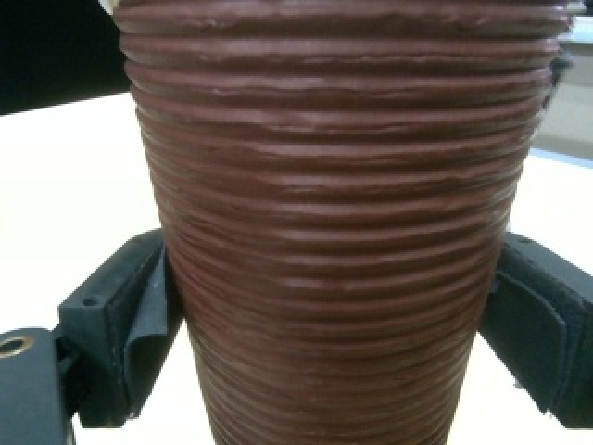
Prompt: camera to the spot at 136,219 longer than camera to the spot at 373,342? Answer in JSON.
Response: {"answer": true}

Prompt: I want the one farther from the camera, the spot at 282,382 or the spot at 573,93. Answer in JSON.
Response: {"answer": "spot at 573,93"}

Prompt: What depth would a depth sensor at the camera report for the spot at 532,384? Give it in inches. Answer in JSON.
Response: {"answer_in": 2.9}

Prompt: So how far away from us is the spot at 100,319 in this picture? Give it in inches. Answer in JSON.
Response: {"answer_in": 2.4}

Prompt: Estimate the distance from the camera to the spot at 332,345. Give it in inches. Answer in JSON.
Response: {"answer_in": 2.4}

